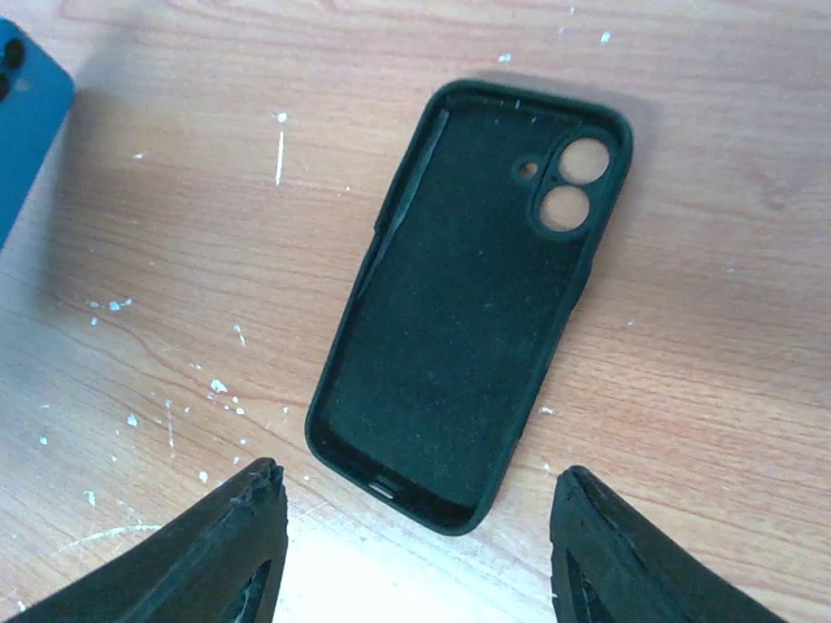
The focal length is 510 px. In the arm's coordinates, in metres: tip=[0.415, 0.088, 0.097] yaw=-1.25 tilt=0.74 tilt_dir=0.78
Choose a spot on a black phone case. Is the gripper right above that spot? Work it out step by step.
Black phone case: at (465, 292)
Where the gripper would land: (510, 445)
Gap right in the image ≈ -0.016 m
Gap up in the image ≈ 0.052 m
Image right, in the arm's axes = (cos(yaw), sin(yaw)) = (cos(-1.25), sin(-1.25)) = (0.315, -0.949)
Image up, in the arm's axes = (-sin(yaw), cos(yaw)) = (0.949, 0.315)
Move = gap right * image right + gap up * image up = -0.016 * (0.315, -0.949) + 0.052 * (0.949, 0.315) = (0.044, 0.032) m
Target = tip + move = (0.415, 0.088) + (0.044, 0.032) = (0.459, 0.120) m
Length of the move = sqrt(0.044^2 + 0.032^2) = 0.054 m
Lined up (within 0.02 m)? 0.054 >= 0.02, so no
